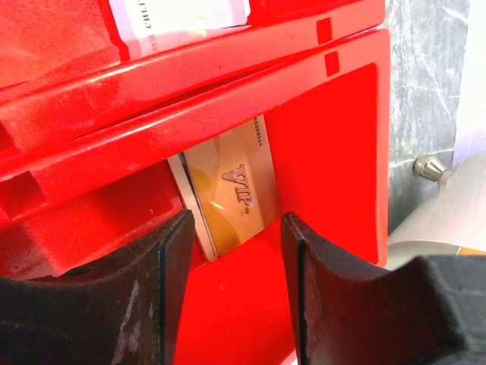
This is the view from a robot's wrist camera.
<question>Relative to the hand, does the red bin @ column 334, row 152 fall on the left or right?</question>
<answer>Right</answer>
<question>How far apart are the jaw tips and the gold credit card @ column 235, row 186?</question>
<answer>Approximately 29 mm</answer>
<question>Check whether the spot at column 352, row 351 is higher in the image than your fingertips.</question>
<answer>No</answer>
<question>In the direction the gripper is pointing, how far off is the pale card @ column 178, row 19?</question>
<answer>Approximately 45 mm</answer>
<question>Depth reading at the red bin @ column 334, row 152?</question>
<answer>Approximately 145 mm</answer>
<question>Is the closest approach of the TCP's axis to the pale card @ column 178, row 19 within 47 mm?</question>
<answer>No</answer>
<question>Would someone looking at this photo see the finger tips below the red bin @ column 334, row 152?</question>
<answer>Yes</answer>
